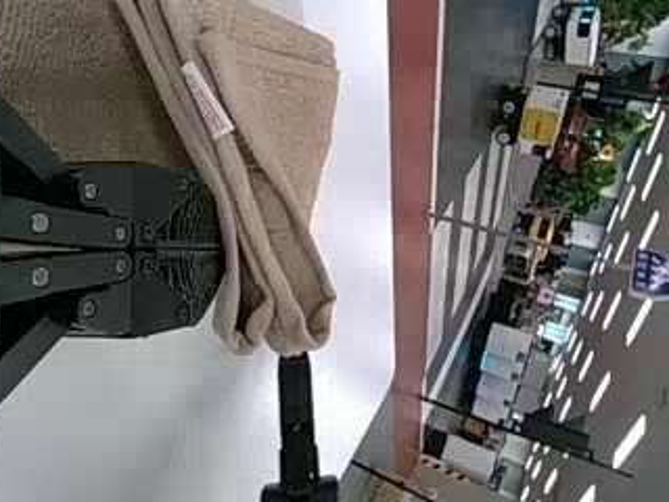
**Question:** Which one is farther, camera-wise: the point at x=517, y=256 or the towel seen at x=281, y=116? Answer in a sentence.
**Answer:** Checking the point at x=517, y=256 against the towel seen at x=281, y=116, the farther from the camera turns out to be the point at x=517, y=256.

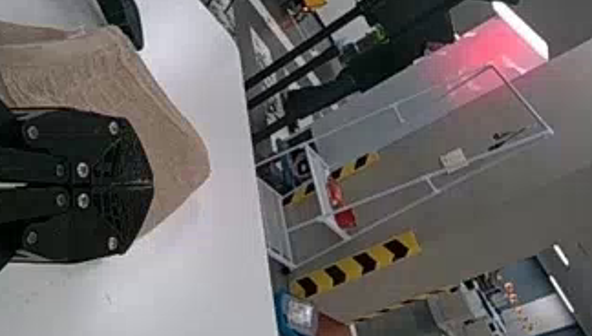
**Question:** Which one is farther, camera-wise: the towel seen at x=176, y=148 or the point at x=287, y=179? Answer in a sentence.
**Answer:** Checking the towel seen at x=176, y=148 against the point at x=287, y=179, the farther from the camera turns out to be the point at x=287, y=179.

